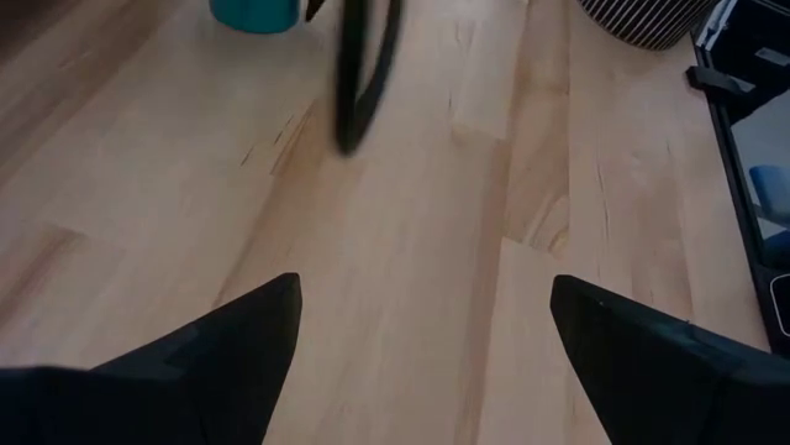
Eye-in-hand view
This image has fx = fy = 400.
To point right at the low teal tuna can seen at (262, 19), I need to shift 11 centimetres to the left and 10 centimetres up.
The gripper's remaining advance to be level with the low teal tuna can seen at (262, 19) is 21 centimetres.
